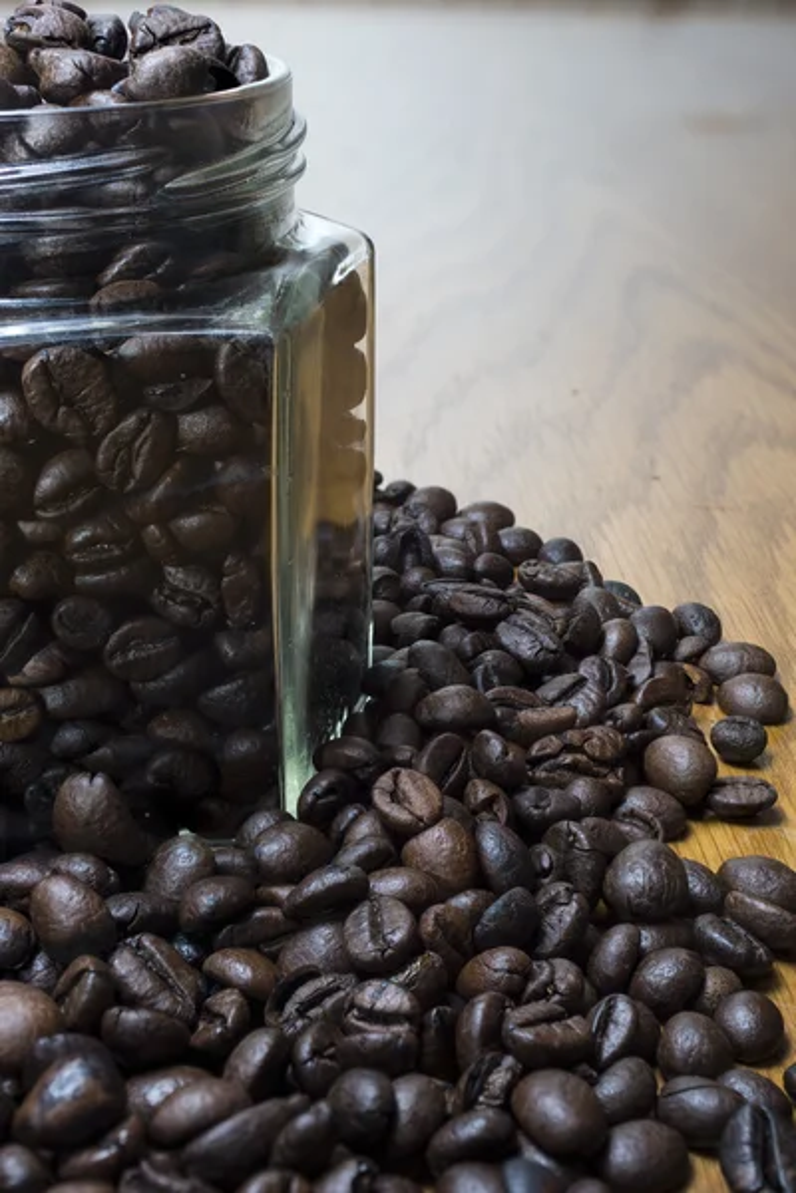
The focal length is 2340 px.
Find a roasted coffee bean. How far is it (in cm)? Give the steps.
Position in the image: (72, 1110)
Edges: (18, 1138), (118, 1074)
Apparent size = sqrt((118 - 18)^2 + (1138 - 1074)^2) = 119 px
True size ≈ 1.2 cm
Distance from the camera = focal length * true size / apparent size = 2340 * 1.2 / 119 = 23.6 cm
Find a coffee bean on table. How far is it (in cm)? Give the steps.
Position in the image: (560, 1112)
Edges: (520, 1082), (601, 1146)
Apparent size = sqrt((601 - 520)^2 + (1146 - 1082)^2) = 103 px
True size ≈ 1.1 cm
Distance from the camera = focal length * true size / apparent size = 2340 * 1.1 / 103 = 25.0 cm
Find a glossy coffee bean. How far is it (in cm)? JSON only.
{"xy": [697, 1110], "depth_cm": 24.7}
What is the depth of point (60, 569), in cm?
27.1
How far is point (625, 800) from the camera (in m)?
0.299
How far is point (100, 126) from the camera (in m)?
0.260
